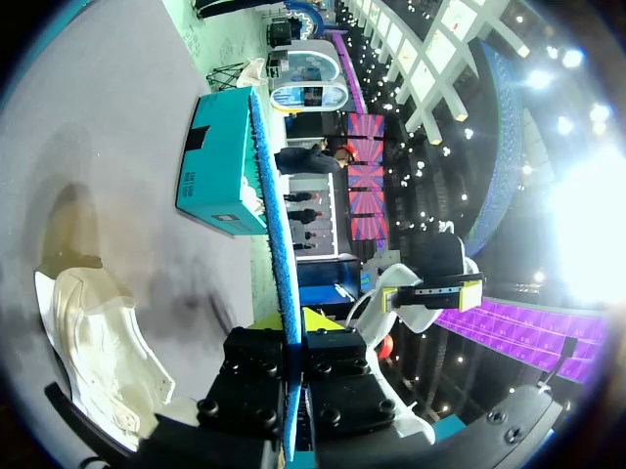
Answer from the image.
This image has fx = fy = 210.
From where the picture was taken, the point at x=462, y=133 is about three hundred eight centimetres away.
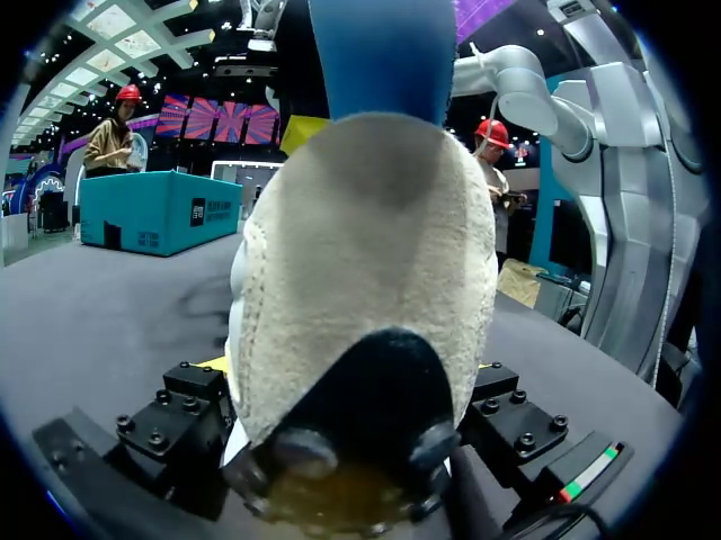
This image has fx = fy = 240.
From where the picture was taken, the point at x=508, y=341 is about twenty-one centimetres away.
